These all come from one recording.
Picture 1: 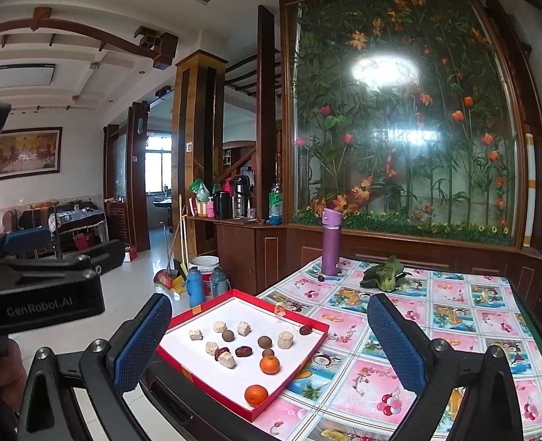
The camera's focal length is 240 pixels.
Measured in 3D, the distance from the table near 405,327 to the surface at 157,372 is 39 cm.
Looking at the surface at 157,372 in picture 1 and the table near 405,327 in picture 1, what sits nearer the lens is the table near 405,327 in picture 1.
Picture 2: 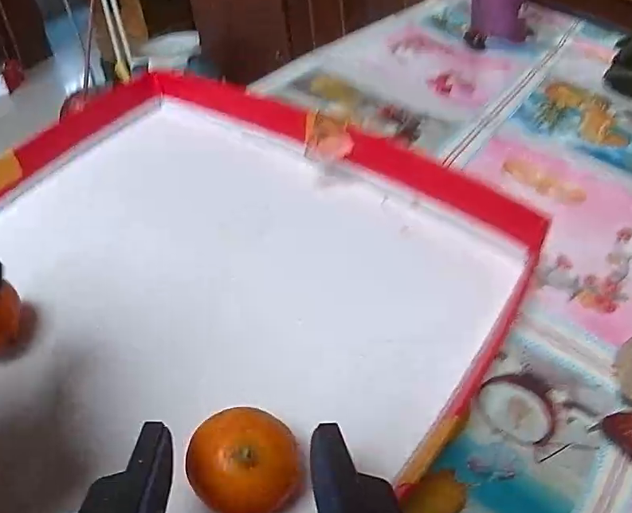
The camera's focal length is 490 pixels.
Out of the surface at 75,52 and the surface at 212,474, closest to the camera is the surface at 212,474.
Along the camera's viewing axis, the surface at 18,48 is 282 cm out.
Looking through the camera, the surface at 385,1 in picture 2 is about 132 cm away.
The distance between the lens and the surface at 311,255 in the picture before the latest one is 171 cm.
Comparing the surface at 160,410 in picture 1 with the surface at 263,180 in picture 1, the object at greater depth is the surface at 263,180 in picture 1.
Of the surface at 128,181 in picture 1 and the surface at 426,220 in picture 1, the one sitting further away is the surface at 128,181 in picture 1.
